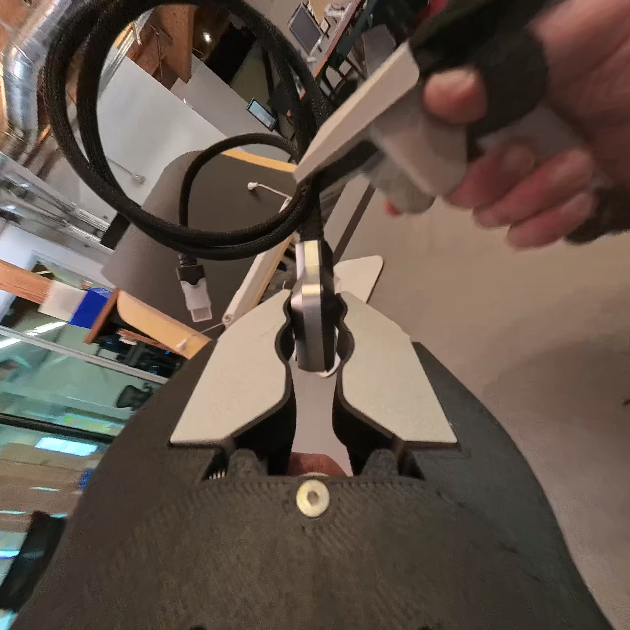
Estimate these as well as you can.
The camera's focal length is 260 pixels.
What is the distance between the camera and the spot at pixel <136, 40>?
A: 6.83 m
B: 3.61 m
B
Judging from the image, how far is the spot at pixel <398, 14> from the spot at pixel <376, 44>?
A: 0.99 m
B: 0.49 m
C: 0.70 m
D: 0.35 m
D
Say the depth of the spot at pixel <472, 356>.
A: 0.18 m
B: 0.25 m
B
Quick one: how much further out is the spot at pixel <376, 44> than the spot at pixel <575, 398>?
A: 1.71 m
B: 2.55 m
B
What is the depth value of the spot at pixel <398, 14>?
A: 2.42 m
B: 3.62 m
A
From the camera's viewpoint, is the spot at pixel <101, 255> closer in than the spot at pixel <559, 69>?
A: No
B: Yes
A
